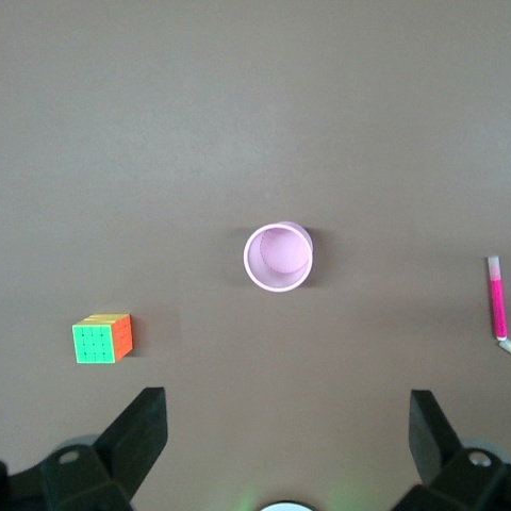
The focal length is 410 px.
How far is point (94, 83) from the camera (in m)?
0.61
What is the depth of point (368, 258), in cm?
63.2
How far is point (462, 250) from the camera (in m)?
0.62
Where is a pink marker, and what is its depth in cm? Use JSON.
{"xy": [494, 261], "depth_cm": 62.1}
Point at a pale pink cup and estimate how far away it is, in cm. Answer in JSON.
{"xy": [279, 250], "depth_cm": 63.4}
